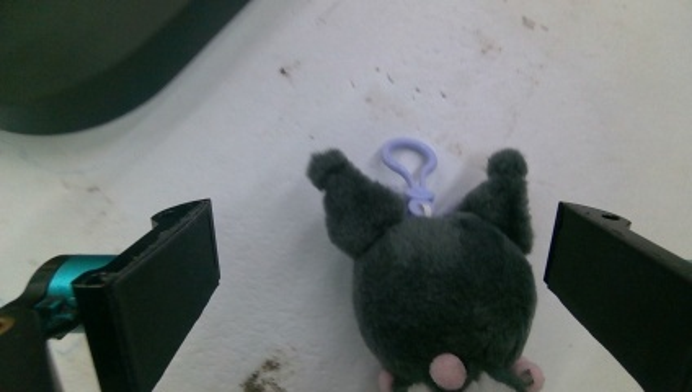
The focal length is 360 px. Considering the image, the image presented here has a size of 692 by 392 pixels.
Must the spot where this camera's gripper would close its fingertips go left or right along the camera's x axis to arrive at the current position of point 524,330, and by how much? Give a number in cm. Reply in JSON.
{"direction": "right", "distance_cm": 4.7}

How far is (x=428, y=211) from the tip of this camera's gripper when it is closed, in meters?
0.04

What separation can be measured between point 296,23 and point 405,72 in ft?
0.23

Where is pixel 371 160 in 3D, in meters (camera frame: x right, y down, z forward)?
(0.013, -0.018, 0.180)

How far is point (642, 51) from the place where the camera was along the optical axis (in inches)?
7.99

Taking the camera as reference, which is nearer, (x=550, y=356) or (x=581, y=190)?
(x=550, y=356)

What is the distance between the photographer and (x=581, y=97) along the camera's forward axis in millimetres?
193

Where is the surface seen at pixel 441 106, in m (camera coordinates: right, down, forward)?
(0.051, -0.048, 0.190)

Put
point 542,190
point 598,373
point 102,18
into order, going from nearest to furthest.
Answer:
1. point 598,373
2. point 542,190
3. point 102,18

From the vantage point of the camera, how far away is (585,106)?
0.628ft

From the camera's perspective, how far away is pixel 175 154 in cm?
18.1

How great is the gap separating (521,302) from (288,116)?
0.14 metres

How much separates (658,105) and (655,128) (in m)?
0.01

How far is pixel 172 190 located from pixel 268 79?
7.8 cm

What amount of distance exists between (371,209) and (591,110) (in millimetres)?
147

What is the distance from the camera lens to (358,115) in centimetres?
18.9

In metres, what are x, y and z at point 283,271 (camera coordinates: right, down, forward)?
(-0.029, 0.035, 0.163)

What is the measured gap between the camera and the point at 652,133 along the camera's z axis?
0.613 feet

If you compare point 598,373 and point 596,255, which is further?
point 598,373

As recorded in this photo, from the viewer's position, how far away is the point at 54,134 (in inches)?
7.21

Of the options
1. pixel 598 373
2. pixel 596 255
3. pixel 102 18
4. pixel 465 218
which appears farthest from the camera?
pixel 102 18

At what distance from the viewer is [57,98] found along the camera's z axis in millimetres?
160

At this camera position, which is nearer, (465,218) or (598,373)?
(465,218)

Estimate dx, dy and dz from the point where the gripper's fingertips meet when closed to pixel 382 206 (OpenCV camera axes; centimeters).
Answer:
(0.4, -0.4, 1.9)

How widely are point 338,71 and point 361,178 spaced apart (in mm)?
88

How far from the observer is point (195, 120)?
0.19 meters

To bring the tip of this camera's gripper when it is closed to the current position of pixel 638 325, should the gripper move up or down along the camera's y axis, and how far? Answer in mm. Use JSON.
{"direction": "down", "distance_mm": 18}
